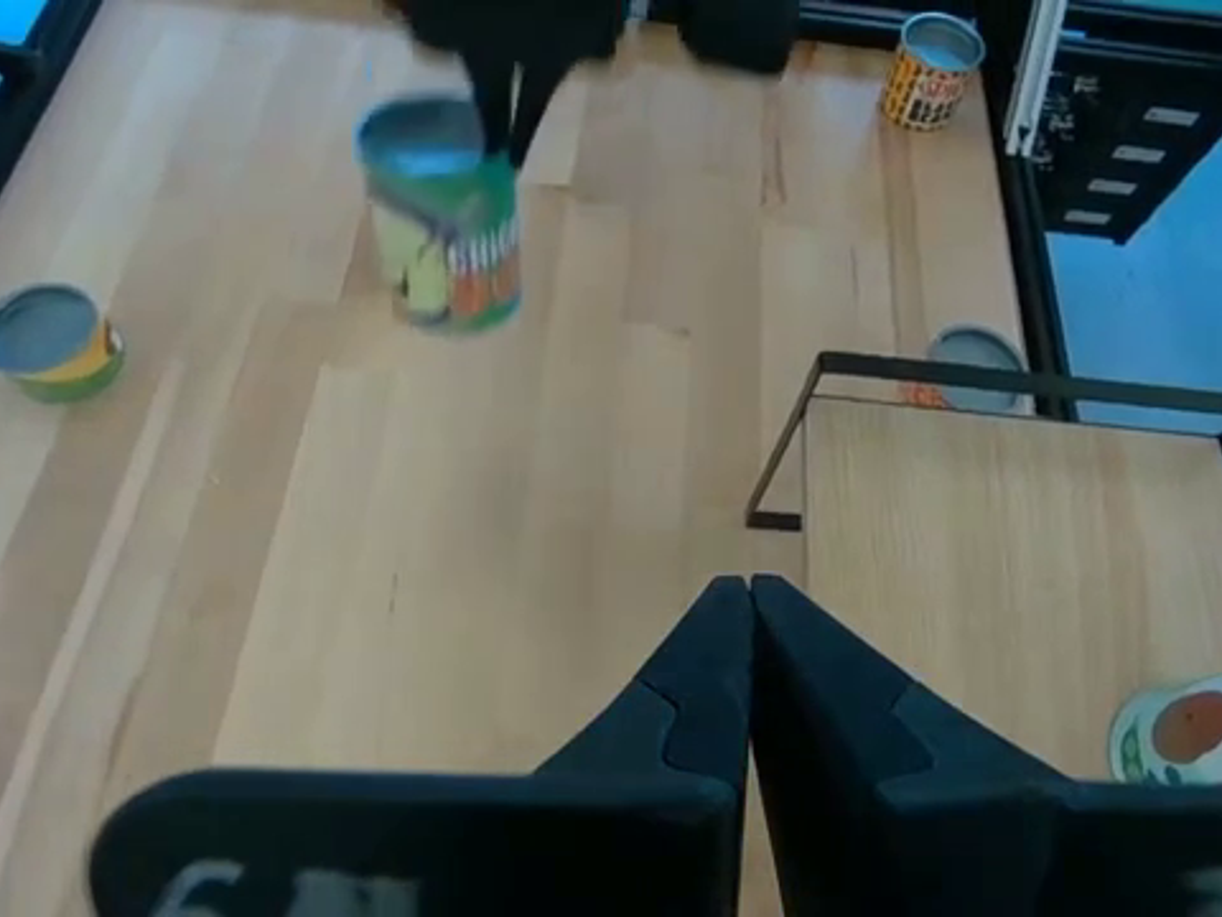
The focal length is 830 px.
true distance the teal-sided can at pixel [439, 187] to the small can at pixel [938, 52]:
471 mm.
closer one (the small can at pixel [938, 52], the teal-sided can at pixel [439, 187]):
The teal-sided can.
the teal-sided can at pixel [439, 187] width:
62 mm.
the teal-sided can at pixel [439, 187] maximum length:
99 mm.
